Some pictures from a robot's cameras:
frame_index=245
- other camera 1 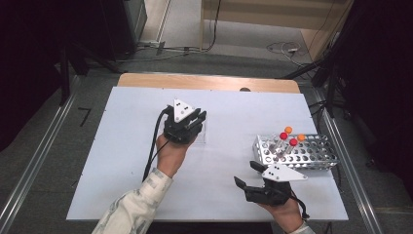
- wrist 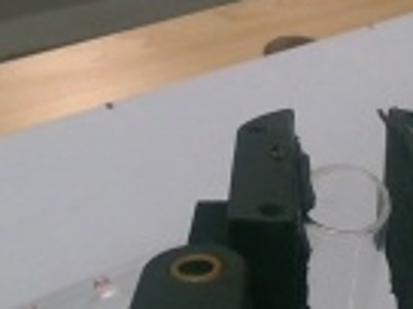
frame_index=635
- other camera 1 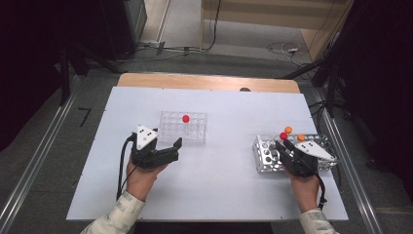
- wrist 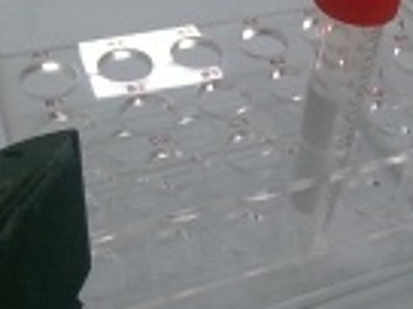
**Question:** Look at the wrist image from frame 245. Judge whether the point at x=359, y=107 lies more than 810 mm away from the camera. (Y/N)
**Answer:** N

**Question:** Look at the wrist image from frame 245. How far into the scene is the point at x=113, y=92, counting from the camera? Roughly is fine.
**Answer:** 448 mm

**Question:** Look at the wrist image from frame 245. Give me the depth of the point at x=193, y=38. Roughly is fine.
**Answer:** 496 mm

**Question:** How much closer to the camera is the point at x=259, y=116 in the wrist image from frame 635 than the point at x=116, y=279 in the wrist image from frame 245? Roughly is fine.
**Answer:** 113 mm

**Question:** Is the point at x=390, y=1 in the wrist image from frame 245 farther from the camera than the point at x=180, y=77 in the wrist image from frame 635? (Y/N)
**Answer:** Y

